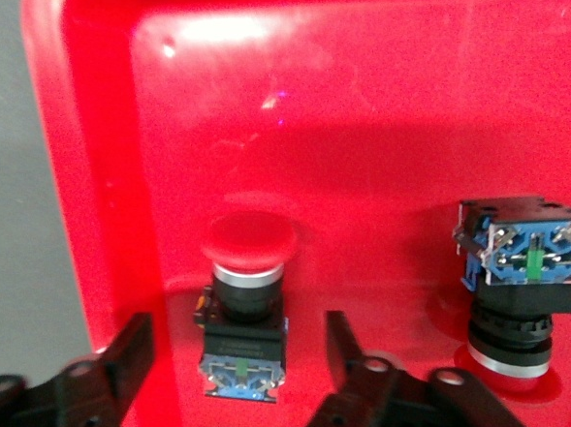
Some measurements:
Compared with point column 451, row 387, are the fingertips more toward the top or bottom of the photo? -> Top
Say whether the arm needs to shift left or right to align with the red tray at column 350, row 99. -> Right
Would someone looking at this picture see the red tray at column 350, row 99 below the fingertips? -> No
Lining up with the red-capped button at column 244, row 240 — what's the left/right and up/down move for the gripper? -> 3mm right / 48mm up
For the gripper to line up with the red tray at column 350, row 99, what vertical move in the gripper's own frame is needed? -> 103mm up
